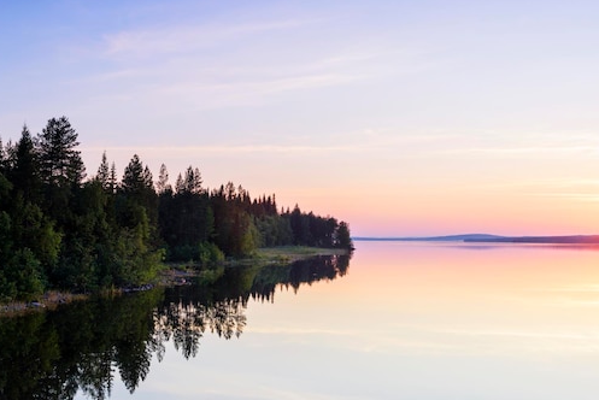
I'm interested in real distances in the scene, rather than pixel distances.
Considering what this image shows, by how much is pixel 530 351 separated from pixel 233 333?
18600 millimetres

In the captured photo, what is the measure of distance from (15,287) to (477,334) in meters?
34.9

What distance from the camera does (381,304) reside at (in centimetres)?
5564

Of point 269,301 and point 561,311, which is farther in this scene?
point 269,301

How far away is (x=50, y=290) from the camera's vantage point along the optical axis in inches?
2200

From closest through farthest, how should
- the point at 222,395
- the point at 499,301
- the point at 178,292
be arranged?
1. the point at 222,395
2. the point at 499,301
3. the point at 178,292

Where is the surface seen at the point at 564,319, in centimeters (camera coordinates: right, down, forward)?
(1957, 885, 4576)

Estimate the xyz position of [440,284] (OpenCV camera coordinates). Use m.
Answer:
(17.20, 10.36, 75.61)

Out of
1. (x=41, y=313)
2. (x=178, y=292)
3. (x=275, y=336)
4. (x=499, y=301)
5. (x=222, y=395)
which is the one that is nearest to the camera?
(x=222, y=395)

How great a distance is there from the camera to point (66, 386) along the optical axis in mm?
26756

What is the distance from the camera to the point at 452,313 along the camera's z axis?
4876cm

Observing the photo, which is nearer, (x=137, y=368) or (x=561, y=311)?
(x=137, y=368)

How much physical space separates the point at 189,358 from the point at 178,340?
5.31 m

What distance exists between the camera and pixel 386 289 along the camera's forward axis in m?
70.0

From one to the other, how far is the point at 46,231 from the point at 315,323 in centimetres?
2599

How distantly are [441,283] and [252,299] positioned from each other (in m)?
27.4

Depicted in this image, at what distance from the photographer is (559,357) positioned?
32.7m

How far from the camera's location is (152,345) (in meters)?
36.7

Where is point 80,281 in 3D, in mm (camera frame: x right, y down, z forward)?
(-21227, 7866, 60158)

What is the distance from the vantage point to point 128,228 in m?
78.4

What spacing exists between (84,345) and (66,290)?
25008mm

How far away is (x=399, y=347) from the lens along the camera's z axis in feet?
115
